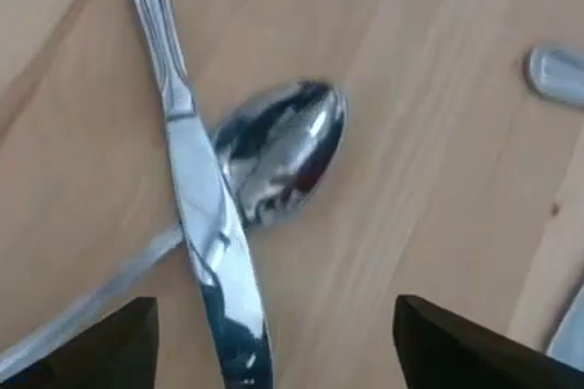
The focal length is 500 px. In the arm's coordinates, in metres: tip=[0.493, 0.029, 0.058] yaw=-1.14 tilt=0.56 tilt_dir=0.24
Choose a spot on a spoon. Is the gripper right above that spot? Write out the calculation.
Spoon: pixel (269, 129)
Going straight down, the gripper lands at: (246, 321)
Offset right in the picture ≈ 0.006 m
Offset up in the picture ≈ 0.059 m
Picture right, in the arm's axes = (cos(yaw), sin(yaw)) = (cos(-1.14), sin(-1.14)) = (0.418, -0.909)
Picture up, in the arm's axes = (-sin(yaw), cos(yaw)) = (0.909, 0.418)
Move = offset right * picture right + offset up * picture up = 0.006 * (0.418, -0.909) + 0.059 * (0.909, 0.418) = (0.056, 0.019) m
Target = tip + move = (0.493, 0.029) + (0.056, 0.019) = (0.549, 0.048) m
Length of the move = sqrt(0.056^2 + 0.019^2) = 0.059 m
Lined up (within 0.02 m)? 0.059 >= 0.02, so no
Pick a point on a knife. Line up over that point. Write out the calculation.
Knife: pixel (212, 267)
Going straight down, the gripper lands at: (246, 321)
Offset right in the picture ≈ -0.010 m
Offset up in the picture ≈ 0.016 m
Picture right, in the arm's axes = (cos(yaw), sin(yaw)) = (cos(-1.14), sin(-1.14)) = (0.418, -0.909)
Picture up, in the arm's axes = (-sin(yaw), cos(yaw)) = (0.909, 0.418)
Move = offset right * picture right + offset up * picture up = -0.010 * (0.418, -0.909) + 0.016 * (0.909, 0.418) = (0.010, 0.016) m
Target = tip + move = (0.493, 0.029) + (0.010, 0.016) = (0.503, 0.045) m
Length of the move = sqrt(0.010^2 + 0.016^2) = 0.019 m
Already lined up (within 0.02 m)? 0.019 < 0.02, so yes
